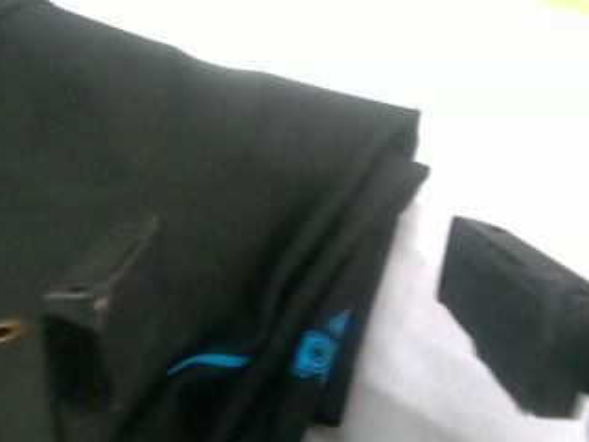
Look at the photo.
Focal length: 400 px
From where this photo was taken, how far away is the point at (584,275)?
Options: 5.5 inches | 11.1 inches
5.5 inches
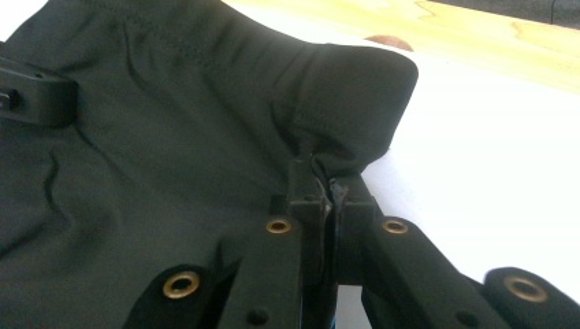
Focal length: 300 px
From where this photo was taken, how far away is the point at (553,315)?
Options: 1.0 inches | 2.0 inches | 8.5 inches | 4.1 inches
2.0 inches
